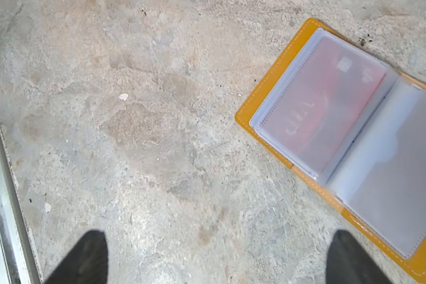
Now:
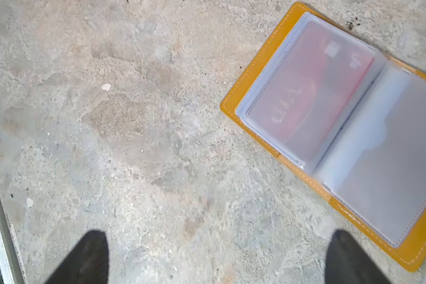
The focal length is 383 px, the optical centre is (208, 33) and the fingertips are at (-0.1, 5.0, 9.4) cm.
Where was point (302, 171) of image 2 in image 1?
[315, 182]
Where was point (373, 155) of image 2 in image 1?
[385, 168]
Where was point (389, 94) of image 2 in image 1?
[401, 109]
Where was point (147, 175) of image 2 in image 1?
[162, 183]
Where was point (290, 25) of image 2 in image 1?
[303, 41]
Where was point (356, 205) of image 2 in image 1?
[368, 216]
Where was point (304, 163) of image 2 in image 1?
[317, 174]
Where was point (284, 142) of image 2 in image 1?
[297, 153]
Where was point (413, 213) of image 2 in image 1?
[424, 226]
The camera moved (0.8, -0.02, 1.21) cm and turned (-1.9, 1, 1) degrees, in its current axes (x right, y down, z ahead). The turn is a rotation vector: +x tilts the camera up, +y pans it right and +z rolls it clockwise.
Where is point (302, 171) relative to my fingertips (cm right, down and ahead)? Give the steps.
In image 1: (315, 182)
Lens distortion: small
Without the rotation = (315, 182) rotated by (1.9, -1, -1) degrees = (309, 165)
Parallax in x = 309 − 302 = 7 px, too small to triangulate
Estimated depth ≈ 26.7 cm
Right of the camera ≈ 6.5 cm
Down from the camera ≈ 8.9 cm
Offset = (right, down, depth) − fingertips = (6.5, 8.9, 26.7) − (-0.1, 5.0, 9.4) = (6.6, 3.9, 17.3) cm
Is that point where the fingertips would close? no
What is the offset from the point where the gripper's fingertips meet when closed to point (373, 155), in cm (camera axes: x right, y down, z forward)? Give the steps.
In image 1: (385, 168)
Lens distortion: small
Without the rotation = (385, 168) rotated by (1.9, -1, -1) degrees = (377, 150)
Parallax in y = 150 − 155 = -5 px, too small to triangulate
Estimated depth ≈ 25.5 cm
Right of the camera ≈ 11.0 cm
Down from the camera ≈ 7.5 cm
Offset = (right, down, depth) − fingertips = (11.0, 7.5, 25.5) − (-0.1, 5.0, 9.4) = (11.1, 2.5, 16.1) cm
Is that point where the fingertips would close? no
